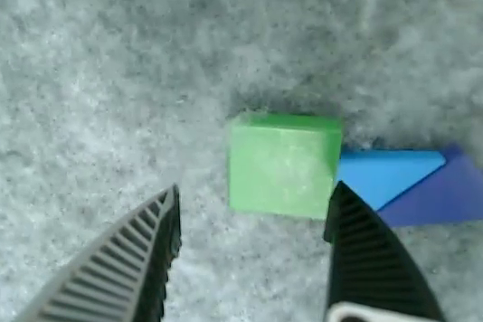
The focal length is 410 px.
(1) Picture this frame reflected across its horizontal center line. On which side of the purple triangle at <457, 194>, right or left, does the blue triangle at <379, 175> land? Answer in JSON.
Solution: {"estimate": "left"}
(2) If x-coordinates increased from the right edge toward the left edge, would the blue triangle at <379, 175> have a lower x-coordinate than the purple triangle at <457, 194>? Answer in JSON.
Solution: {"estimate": "no"}
